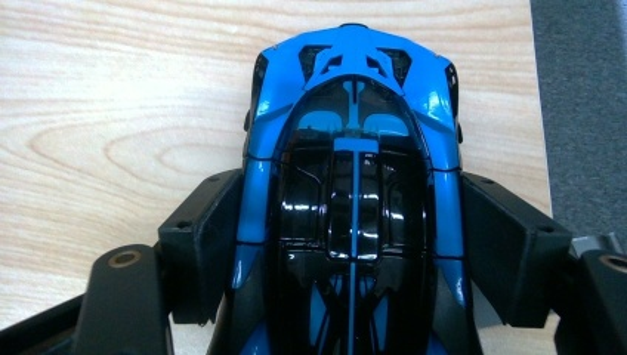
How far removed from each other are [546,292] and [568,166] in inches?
35.68

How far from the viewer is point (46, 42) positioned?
0.453 feet

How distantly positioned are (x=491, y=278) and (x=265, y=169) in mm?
58

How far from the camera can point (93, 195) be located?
0.118 m

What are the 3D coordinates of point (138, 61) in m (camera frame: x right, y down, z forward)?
(-0.074, -0.049, 0.135)

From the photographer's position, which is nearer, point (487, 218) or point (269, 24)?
point (487, 218)

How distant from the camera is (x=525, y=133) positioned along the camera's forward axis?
0.413 feet

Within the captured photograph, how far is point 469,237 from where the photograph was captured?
7.9 cm

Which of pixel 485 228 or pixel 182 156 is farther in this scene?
pixel 182 156

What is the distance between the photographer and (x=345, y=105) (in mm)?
85

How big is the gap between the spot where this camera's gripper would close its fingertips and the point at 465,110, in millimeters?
65

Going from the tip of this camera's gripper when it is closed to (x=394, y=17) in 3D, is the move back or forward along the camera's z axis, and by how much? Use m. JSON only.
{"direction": "forward", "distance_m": 0.030}

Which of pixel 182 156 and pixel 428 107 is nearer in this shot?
pixel 428 107

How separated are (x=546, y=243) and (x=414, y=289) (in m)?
0.027

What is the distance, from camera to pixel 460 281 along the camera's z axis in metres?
0.072

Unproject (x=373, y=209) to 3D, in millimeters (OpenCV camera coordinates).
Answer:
(14, 7, 74)

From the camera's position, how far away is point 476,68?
5.31 inches

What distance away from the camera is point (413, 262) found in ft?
0.238

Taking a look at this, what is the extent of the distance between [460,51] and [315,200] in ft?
0.349

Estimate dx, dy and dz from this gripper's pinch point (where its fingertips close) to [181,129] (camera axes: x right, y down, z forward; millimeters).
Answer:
(-61, -25, 14)

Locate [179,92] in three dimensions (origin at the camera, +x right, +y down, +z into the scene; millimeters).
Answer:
(-54, -35, 131)

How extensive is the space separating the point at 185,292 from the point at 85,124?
0.100 meters

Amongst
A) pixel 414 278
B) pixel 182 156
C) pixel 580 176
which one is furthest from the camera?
pixel 580 176

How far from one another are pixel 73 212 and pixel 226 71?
0.079 meters

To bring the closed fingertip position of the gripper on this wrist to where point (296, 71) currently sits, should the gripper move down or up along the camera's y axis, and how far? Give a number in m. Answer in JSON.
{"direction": "up", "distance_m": 0.036}

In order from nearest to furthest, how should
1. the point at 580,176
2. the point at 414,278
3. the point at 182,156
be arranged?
the point at 414,278 → the point at 182,156 → the point at 580,176

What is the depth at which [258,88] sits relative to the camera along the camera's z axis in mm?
88
